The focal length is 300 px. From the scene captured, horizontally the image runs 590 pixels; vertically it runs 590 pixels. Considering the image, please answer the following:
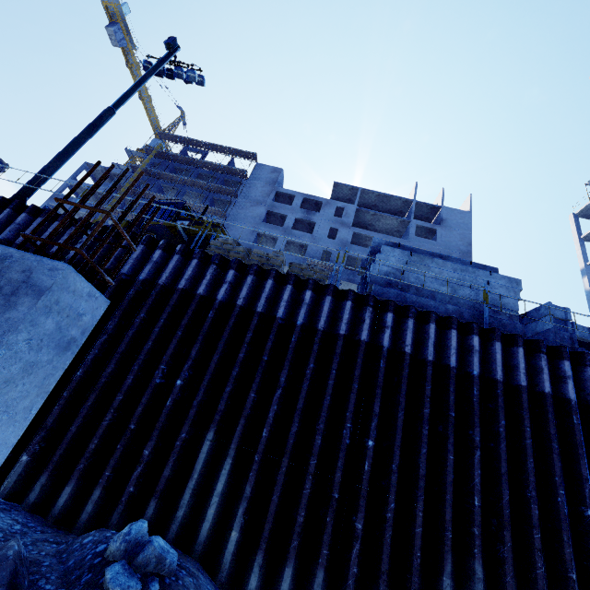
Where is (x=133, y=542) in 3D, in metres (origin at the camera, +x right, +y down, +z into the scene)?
(-2.17, 3.32, 3.96)

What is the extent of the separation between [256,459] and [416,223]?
41056mm

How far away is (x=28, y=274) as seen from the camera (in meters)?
2.09

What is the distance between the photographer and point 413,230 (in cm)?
3981

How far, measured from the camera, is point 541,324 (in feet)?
26.0

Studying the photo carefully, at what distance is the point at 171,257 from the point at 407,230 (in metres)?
39.1

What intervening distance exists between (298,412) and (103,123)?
509 inches

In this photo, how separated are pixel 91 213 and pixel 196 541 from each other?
17.5 feet

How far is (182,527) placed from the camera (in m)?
4.99

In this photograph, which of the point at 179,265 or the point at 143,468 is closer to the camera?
the point at 143,468

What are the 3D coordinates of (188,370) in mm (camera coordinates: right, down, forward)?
(-2238, 1579, 6199)

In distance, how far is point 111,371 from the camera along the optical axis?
6.12 meters

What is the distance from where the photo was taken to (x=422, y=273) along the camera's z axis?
27.7 ft

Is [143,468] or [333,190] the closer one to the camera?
[143,468]

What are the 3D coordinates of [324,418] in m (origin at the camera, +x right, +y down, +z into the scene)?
(0.59, 2.44, 5.85)

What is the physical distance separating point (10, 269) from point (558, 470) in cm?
857

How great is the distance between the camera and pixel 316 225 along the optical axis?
129 feet

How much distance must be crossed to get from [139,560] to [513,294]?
986cm

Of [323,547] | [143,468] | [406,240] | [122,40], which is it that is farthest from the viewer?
[122,40]

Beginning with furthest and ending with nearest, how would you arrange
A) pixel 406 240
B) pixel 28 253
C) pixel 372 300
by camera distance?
pixel 406 240 → pixel 372 300 → pixel 28 253

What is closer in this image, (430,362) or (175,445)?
(175,445)

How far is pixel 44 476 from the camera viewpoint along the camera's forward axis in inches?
205

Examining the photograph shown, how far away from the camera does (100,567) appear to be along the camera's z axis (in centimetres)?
376
